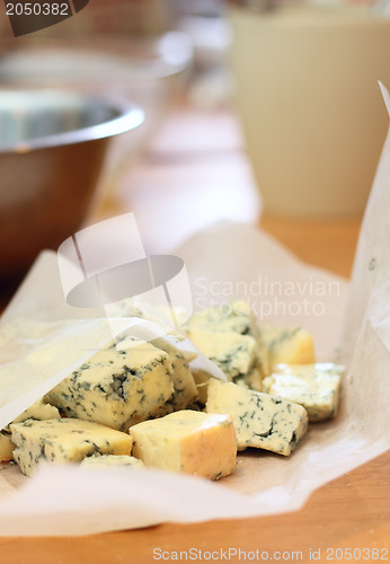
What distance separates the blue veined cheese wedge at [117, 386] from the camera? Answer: 32.3 centimeters.
